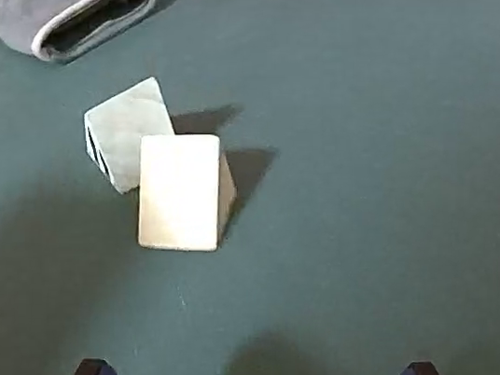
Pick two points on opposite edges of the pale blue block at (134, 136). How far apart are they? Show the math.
True size: about 3.3 cm
Edge pixels: (93, 159), (169, 117)
Size in the image = sqrt((169 - 93)^2 + (159 - 117)^2) = 87 px
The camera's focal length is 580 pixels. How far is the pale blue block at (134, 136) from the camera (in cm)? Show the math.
Distance from the camera = focal length * true size / size in the image = 580 * 3.3 / 87 = 22.0 cm
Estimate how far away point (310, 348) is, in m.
0.160
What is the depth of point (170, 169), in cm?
20.0
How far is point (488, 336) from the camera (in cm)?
15.0
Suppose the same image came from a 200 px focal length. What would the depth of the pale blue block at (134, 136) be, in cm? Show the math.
Distance from the camera = focal length * true size / size in the image = 200 * 3.3 / 87 = 7.6 cm
